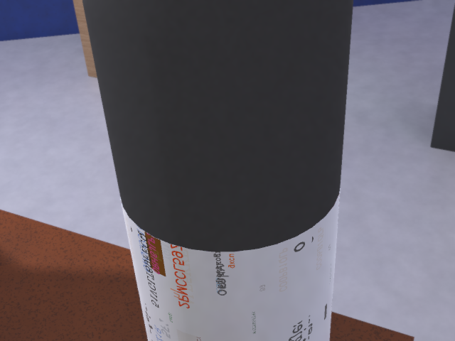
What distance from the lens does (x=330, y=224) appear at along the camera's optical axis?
0.222 meters

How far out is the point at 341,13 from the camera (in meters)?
0.174

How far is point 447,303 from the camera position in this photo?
47.16 inches

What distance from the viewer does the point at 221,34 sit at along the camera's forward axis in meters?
0.157

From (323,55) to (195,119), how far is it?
0.042m

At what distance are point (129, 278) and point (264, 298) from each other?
0.213 metres

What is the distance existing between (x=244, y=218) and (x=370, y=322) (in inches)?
41.51

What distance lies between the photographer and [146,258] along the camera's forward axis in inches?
8.70

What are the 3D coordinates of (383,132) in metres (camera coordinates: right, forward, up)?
(0.466, 1.755, 0.114)

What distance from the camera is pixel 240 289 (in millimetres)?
211

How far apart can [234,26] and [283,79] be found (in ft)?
0.073

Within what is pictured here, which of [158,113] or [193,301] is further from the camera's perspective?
[193,301]

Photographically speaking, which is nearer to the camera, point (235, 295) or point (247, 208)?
point (247, 208)

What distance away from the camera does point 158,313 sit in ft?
0.776

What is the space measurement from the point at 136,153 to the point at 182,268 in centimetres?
4.7

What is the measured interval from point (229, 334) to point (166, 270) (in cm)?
3.6

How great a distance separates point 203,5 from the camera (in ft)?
0.513

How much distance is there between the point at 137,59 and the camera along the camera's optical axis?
0.168m

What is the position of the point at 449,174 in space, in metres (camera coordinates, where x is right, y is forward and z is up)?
(0.591, 1.564, -0.010)

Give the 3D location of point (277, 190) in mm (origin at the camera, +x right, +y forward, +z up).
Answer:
(16, 190, -7)
